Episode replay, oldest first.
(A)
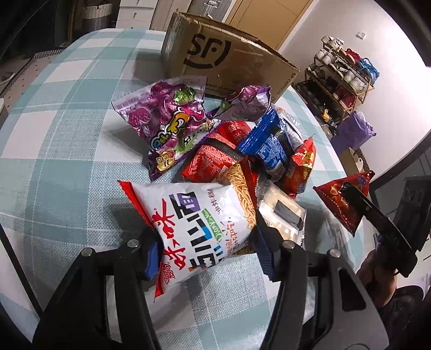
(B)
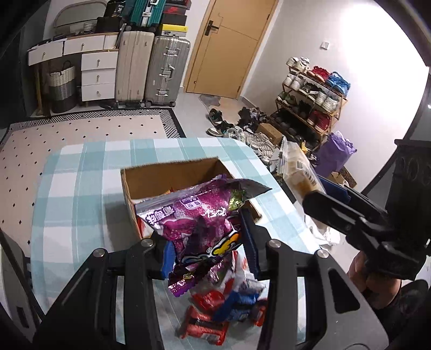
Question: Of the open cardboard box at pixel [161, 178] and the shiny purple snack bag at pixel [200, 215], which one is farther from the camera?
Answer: The open cardboard box

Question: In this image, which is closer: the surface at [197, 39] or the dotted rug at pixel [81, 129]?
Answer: The dotted rug at pixel [81, 129]

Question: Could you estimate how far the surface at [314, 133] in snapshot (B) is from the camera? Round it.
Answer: ~175cm

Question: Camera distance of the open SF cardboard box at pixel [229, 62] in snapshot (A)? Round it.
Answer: ~22cm

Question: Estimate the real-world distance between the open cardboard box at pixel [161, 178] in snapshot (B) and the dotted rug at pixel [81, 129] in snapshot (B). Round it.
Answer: ~151cm

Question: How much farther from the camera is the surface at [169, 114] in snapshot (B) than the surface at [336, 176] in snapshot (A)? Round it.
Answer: 150cm

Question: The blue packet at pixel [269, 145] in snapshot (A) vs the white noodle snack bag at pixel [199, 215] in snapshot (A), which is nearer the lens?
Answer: The white noodle snack bag

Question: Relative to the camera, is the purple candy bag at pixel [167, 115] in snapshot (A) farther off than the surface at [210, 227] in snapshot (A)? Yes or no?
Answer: Yes

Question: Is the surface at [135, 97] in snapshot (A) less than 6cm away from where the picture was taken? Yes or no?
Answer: No

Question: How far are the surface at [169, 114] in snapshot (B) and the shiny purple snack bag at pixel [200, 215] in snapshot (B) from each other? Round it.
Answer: ~195cm

